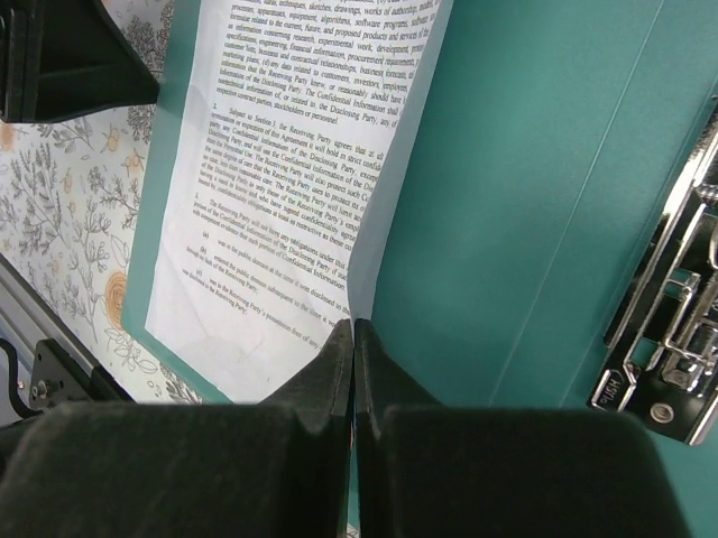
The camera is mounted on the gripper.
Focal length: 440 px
Compute the depth of the surface at (180, 381) in camera coordinates. (in inches) 10.2 inches or so.
how far the surface at (180, 381) from the surface at (626, 45)
(in inches) Estimated: 10.3 inches.
Give me the depth of the surface at (242, 261). (in inches) I'd say 8.7 inches.
How much greater is the camera distance to the surface at (465, 343) than to the surface at (632, 203)? (in inches) Something like 1.1 inches.
